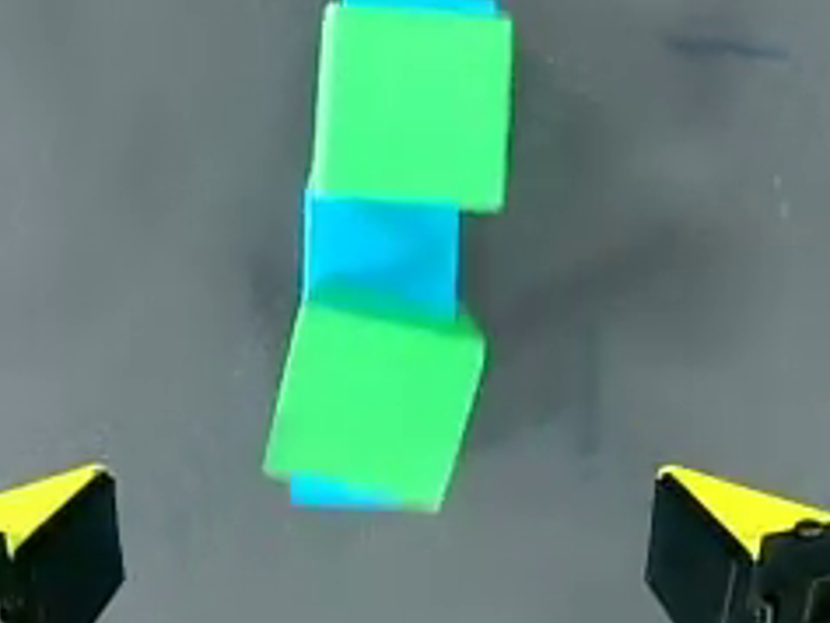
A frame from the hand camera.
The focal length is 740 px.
the green cube at <415, 85> width estimate ... 3 centimeters.
the green cube at <415, 85> range from camera ... 11 centimeters.
